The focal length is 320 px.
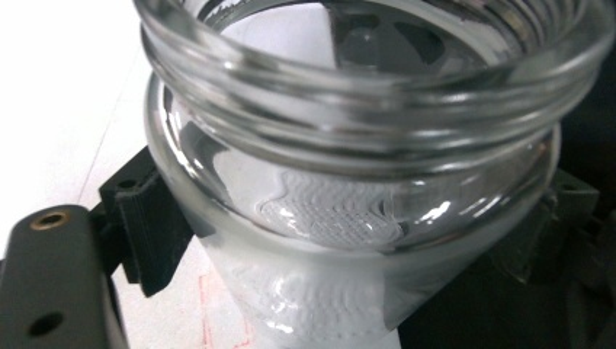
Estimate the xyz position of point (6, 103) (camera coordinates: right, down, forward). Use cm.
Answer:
(-25.0, -5.9, 26.0)

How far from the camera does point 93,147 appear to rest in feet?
0.791

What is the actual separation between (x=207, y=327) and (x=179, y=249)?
4.35 inches

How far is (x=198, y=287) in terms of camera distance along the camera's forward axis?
0.616 feet

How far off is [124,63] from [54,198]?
5.99 inches

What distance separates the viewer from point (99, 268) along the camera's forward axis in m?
0.058

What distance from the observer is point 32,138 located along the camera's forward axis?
0.241 metres

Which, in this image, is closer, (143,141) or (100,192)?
(100,192)

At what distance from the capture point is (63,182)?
8.72 inches

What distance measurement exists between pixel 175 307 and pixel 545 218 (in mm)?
183

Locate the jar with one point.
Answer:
(349, 189)

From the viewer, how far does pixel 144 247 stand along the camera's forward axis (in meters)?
0.076

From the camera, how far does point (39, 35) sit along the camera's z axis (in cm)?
31.7

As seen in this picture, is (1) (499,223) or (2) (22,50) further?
(2) (22,50)

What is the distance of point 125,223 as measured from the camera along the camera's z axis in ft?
0.241

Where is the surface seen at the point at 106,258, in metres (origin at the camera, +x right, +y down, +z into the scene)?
(-0.046, 0.019, 0.071)

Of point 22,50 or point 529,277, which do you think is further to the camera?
point 22,50

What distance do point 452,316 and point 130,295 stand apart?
7.53 inches
